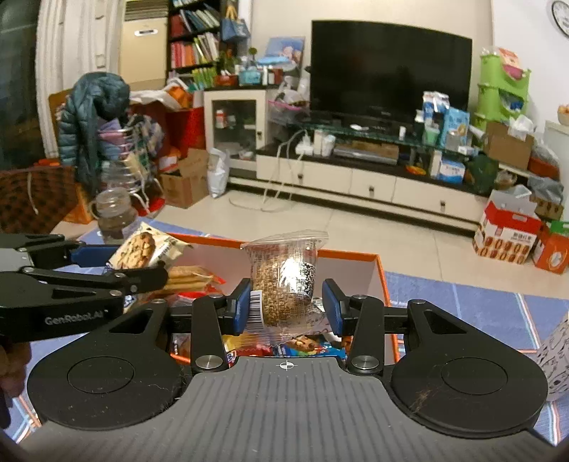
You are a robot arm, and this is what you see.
Prompt: Which has more distance from the camera: the cookie packet near (141, 251) or the orange box near (356, 256)? Answer in JSON.
Response: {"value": "orange box"}

Prompt: The cookie packet near (141, 251) to the orange box near (356, 256), how far (metres)? Answer in JSON.
Response: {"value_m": 0.22}

Prompt: Could you estimate how far pixel (416, 194) is from the camera (metres)? Answer in JSON.
Response: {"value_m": 1.29}

Prompt: What's the depth to pixel (415, 95) (metres)? Answer in JSON.
Response: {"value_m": 1.32}

Prompt: From the camera's point of view, is pixel (421, 213) more than 0.54 meters away? Answer in JSON.
Response: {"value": true}

Prompt: pixel (435, 101) further from lens than pixel (331, 110)
Answer in JSON.
Response: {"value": false}

Prompt: Measure the straight-line distance from pixel (331, 110) to pixel (280, 301). Answer in metres. Answer in JSON.
Response: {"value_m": 1.67}

Prompt: How far away from the viewer does pixel (280, 301) sit (metres)? Answer in JSON.
Response: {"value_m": 0.12}

